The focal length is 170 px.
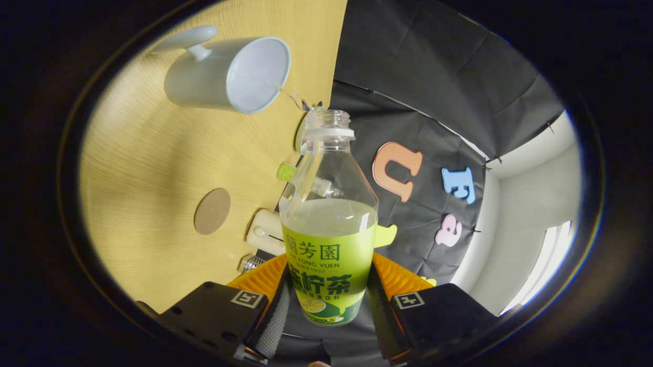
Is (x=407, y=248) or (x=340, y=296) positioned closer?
(x=340, y=296)

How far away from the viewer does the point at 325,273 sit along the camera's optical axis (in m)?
0.088

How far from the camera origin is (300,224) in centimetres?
8.8

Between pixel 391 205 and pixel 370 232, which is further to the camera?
pixel 391 205

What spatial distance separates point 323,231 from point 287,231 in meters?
0.024

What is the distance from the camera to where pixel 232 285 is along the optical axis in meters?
0.073

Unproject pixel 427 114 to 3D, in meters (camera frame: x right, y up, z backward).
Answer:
(0.660, 0.524, -0.876)

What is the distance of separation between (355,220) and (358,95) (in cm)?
98.6

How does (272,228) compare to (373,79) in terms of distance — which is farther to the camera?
(373,79)

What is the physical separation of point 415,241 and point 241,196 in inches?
36.66

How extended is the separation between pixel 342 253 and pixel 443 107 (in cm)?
116.4

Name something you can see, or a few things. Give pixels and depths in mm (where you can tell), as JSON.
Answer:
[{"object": "bottle", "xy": [328, 213], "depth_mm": 87}, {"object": "cup", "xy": [228, 72]}, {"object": "coaster", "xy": [212, 211], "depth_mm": 293}, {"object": "booth wall", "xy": [438, 77], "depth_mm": 591}]

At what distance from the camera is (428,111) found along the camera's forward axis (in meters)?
0.844

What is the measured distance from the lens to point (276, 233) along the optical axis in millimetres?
461

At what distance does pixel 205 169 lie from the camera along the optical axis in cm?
23.6

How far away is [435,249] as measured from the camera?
0.859 m

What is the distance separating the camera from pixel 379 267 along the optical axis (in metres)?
0.104

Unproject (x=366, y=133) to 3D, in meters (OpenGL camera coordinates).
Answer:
(0.209, 0.303, -0.831)
